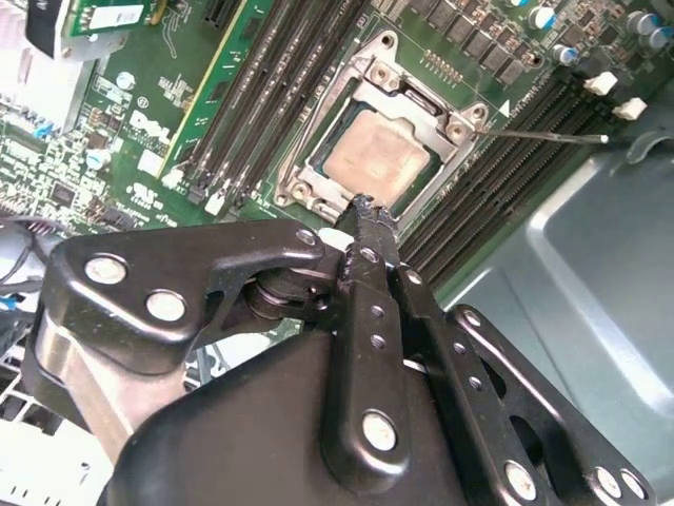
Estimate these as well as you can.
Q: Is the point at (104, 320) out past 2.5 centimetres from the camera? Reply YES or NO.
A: YES
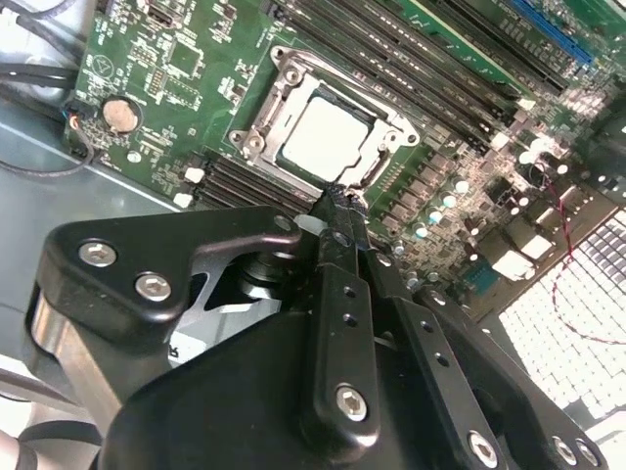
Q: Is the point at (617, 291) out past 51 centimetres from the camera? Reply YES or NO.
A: NO
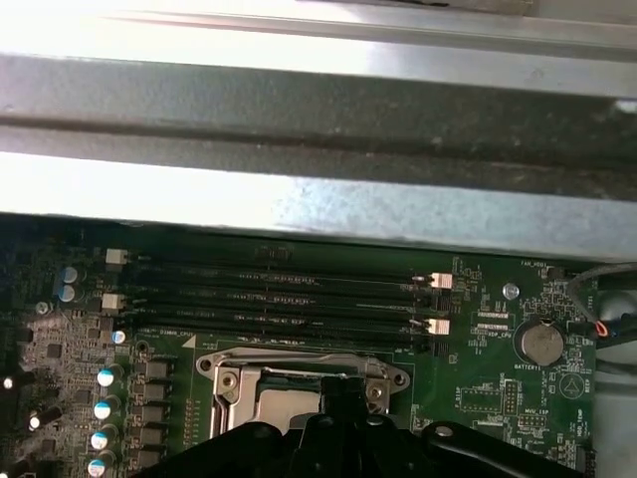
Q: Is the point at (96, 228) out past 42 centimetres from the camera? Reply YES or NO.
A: NO
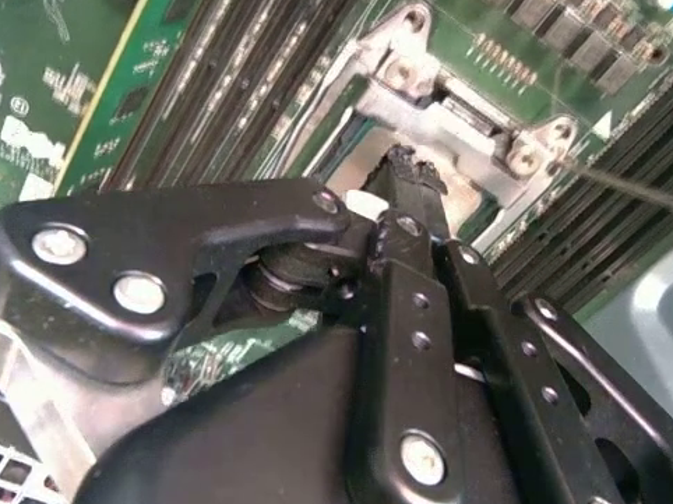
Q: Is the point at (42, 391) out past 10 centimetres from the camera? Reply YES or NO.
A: NO
